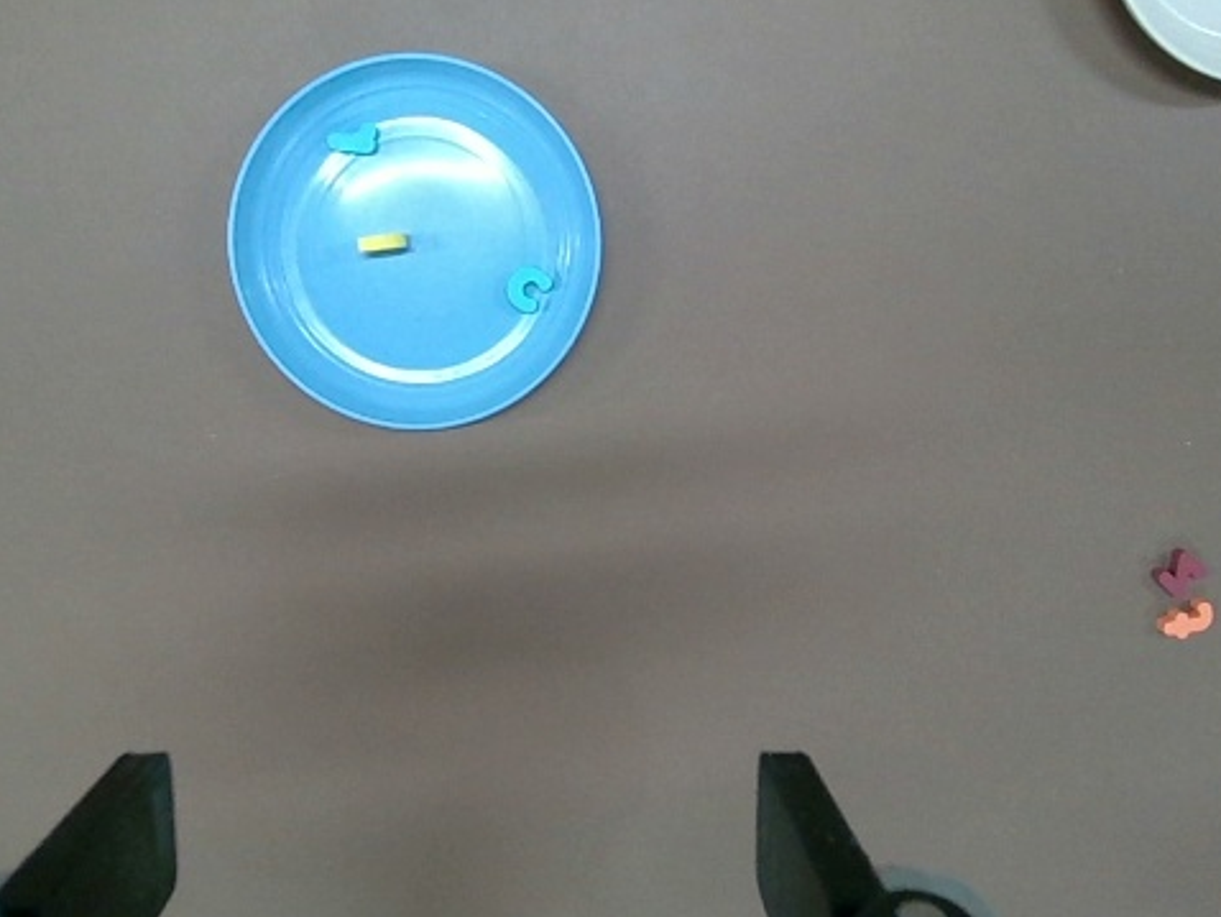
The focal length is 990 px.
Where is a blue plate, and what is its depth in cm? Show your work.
Position in the image: (412, 210)
Edge pixels: (413, 54), (413, 427)
Span in pixels = 427 - 54 = 373 px
Actual span ≈ 19.7 cm
Distance from the camera = focal length · actual span / span in pixels = 990 · 19.7 / 373 = 52.3 cm
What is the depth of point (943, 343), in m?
0.565
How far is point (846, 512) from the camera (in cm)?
57.8
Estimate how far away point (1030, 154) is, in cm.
55.1
